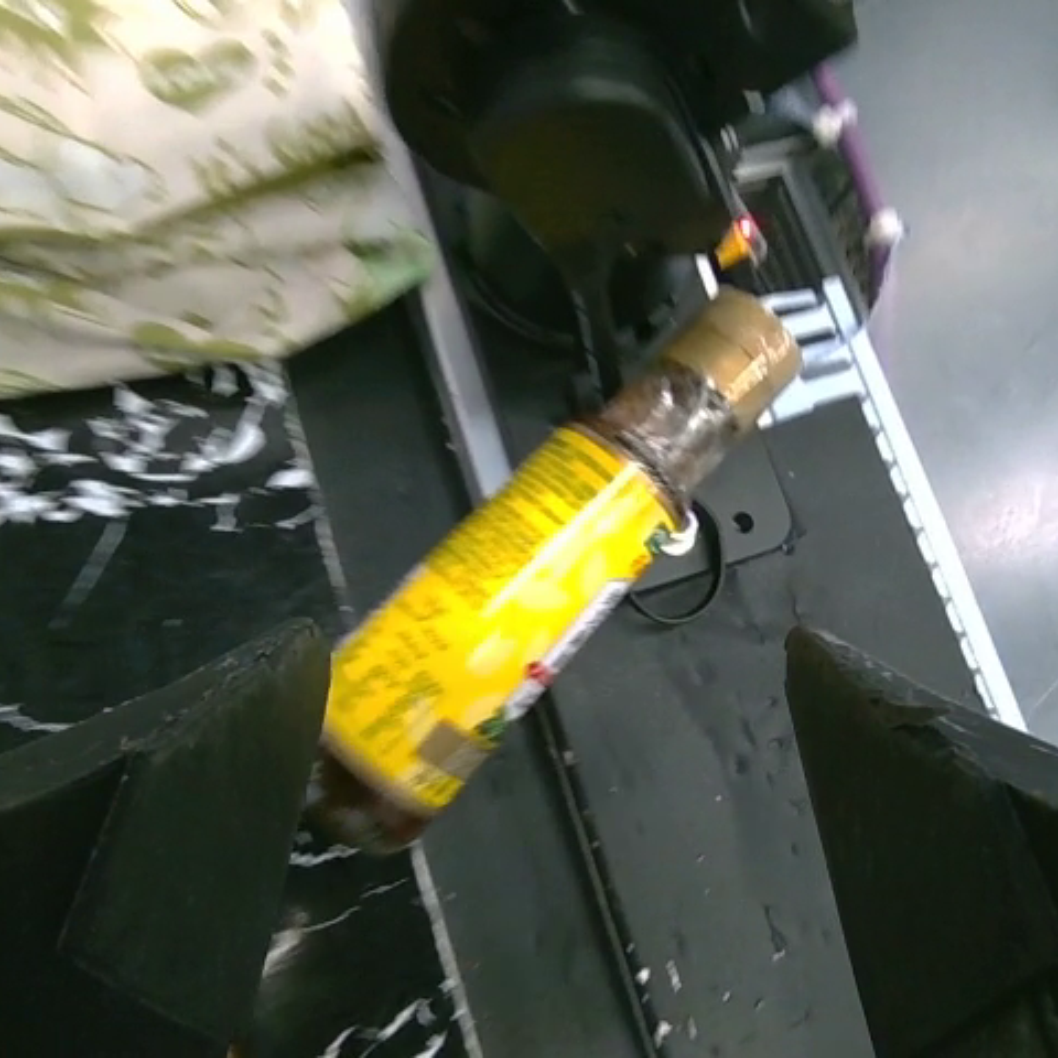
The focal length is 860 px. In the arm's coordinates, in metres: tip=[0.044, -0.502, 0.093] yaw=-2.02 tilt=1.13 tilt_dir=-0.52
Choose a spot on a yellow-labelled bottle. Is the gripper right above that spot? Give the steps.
Yellow-labelled bottle: at (505, 629)
Where the gripper would land: (540, 672)
Gap right in the picture ≈ -0.007 m
Gap up in the picture ≈ 0.009 m
Picture right, in the arm's axes = (cos(yaw), sin(yaw)) = (cos(-2.02), sin(-2.02)) = (-0.434, -0.901)
Picture up, in the arm's axes = (-sin(yaw), cos(yaw)) = (0.901, -0.434)
Move = gap right × picture right + gap up × picture up = -0.007 × (-0.434, -0.901) + 0.009 × (0.901, -0.434) = (0.011, 0.002) m
Target = tip + move = (0.044, -0.502) + (0.011, 0.002) = (0.055, -0.500) m
Length of the move = √(0.011² + 0.002²) = 0.011 m
Lined up (within 0.02 m)? 0.011 < 0.02, so yes
